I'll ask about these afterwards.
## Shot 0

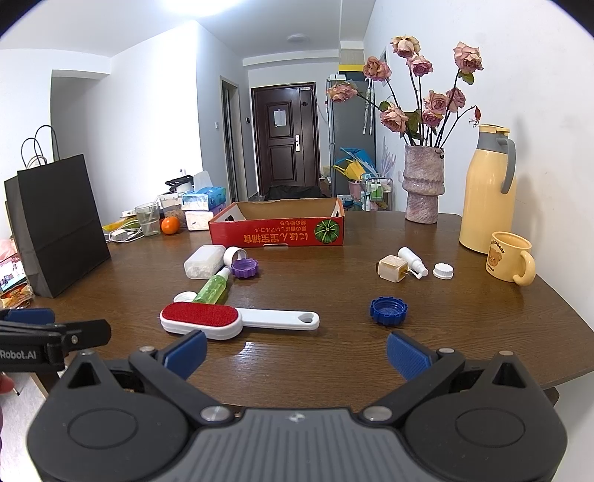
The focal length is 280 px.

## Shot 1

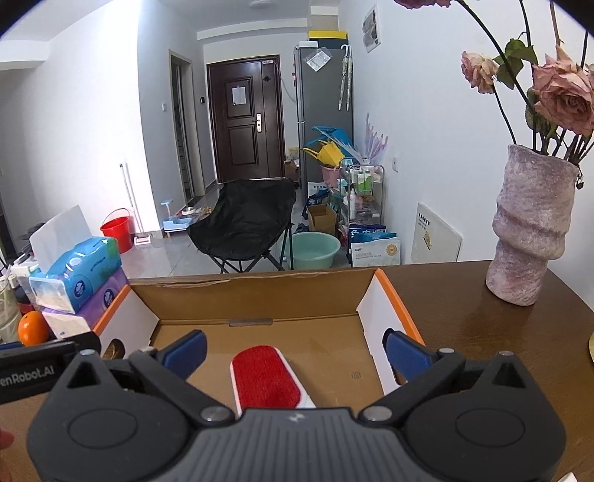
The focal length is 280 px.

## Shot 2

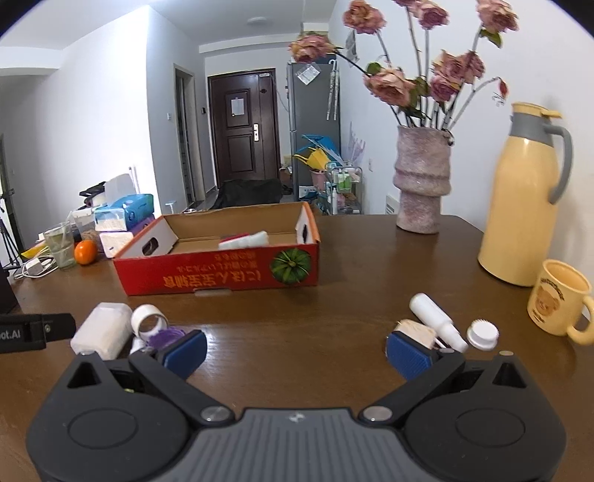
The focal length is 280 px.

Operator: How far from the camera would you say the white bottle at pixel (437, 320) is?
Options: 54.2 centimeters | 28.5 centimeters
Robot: 28.5 centimeters
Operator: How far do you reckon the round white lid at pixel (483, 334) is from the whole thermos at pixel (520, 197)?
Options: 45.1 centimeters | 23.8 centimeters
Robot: 23.8 centimeters
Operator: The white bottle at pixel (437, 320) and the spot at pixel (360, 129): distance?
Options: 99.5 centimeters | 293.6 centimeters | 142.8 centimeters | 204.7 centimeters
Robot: 204.7 centimeters
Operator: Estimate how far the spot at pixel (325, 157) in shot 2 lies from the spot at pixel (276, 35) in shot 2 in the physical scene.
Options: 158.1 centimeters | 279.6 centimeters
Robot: 279.6 centimeters
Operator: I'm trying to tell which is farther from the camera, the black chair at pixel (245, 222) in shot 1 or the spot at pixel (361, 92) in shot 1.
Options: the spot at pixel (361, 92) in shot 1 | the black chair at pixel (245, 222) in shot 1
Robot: the spot at pixel (361, 92) in shot 1
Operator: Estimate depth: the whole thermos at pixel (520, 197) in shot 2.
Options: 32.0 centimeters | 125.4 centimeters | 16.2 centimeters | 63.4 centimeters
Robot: 32.0 centimeters
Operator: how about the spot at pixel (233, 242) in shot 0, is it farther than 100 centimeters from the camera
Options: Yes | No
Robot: No
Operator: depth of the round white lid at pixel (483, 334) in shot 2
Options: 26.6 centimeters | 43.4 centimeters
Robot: 26.6 centimeters
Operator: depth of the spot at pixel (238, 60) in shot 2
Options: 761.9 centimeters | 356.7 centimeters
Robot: 356.7 centimeters
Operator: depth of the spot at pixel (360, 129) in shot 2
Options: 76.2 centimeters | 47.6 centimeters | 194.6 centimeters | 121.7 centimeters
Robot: 194.6 centimeters
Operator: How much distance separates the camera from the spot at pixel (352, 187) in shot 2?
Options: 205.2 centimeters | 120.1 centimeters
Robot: 205.2 centimeters
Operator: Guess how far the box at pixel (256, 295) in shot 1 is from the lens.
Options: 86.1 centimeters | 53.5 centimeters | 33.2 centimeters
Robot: 33.2 centimeters
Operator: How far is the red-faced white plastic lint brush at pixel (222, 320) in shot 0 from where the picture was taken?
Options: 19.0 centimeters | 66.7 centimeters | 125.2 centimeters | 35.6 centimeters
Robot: 35.6 centimeters
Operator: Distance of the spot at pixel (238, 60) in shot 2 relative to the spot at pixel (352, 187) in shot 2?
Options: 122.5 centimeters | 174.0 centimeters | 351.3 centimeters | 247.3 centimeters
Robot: 351.3 centimeters
